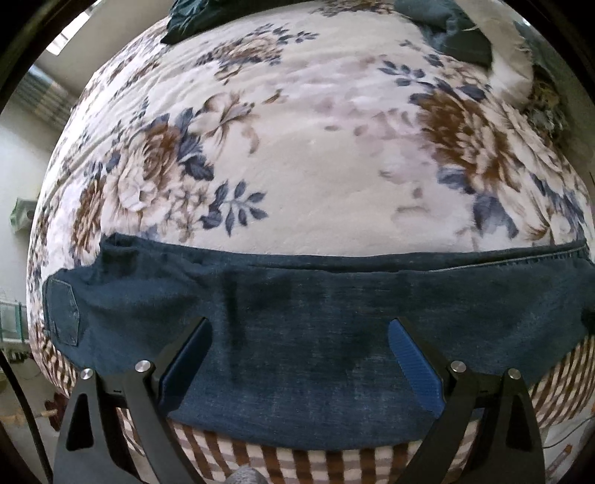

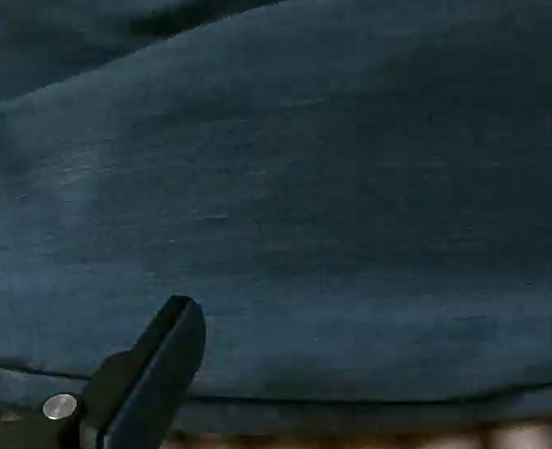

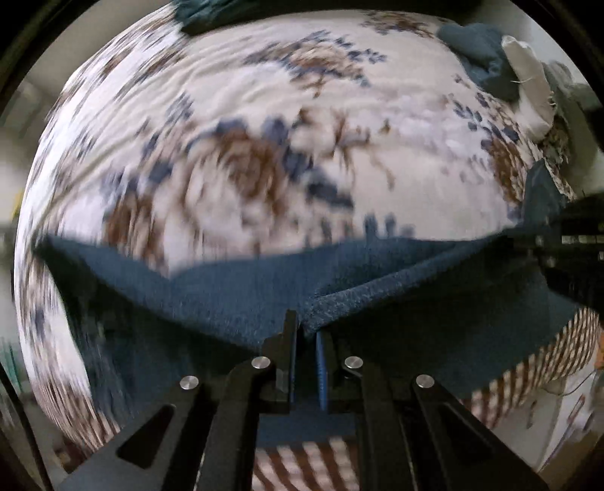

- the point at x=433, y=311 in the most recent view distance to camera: 18.3 centimetres
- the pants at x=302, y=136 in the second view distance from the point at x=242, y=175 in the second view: 2.7 centimetres
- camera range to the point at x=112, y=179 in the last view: 27.6 centimetres
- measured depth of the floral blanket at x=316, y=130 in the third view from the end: 20.8 centimetres
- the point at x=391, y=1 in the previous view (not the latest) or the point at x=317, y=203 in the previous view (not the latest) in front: The point at x=391, y=1 in the previous view (not the latest)
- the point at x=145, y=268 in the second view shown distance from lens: 19.6 centimetres
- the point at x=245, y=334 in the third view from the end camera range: 17.2 centimetres
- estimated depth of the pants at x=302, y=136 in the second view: 16.8 centimetres
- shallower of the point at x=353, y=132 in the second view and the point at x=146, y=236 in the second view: The point at x=353, y=132 in the second view
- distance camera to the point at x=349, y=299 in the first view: 16.3 centimetres
